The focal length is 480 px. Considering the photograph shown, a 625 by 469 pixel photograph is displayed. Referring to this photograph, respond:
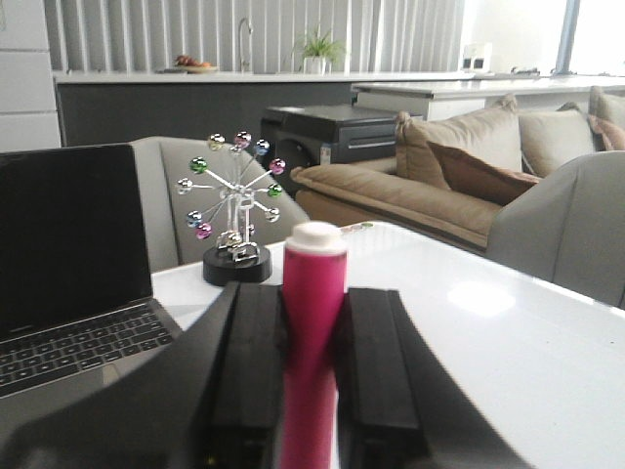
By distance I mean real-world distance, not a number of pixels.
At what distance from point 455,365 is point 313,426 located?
0.465m

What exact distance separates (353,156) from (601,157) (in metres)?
1.148

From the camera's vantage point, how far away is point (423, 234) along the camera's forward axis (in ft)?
4.626

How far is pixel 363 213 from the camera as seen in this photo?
1.577m

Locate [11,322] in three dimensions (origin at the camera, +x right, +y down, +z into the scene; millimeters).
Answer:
(-347, 126, 554)

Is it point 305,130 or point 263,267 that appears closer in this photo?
point 263,267

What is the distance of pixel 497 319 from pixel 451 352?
114 millimetres

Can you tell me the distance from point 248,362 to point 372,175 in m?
1.585

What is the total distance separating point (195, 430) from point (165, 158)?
3.105ft

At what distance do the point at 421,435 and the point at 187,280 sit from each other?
0.678m

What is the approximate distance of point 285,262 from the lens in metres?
0.108

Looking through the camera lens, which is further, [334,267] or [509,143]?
[509,143]

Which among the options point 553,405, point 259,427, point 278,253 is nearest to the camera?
point 259,427

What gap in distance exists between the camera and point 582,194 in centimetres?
97.1

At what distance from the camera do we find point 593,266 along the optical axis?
936 millimetres

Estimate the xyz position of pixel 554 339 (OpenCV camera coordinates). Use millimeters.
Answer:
(295, 155, 592)

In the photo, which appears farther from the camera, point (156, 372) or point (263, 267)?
point (263, 267)

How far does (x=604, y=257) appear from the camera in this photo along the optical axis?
0.922m

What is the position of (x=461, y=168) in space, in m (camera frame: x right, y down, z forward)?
(0.460, -0.137, 1.492)

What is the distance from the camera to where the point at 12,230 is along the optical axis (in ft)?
1.783

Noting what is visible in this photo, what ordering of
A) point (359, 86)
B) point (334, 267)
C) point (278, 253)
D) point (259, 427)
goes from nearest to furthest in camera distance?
point (259, 427) → point (334, 267) → point (278, 253) → point (359, 86)

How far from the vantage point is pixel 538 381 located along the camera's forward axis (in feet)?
1.686

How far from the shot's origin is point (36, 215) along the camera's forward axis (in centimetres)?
55.5
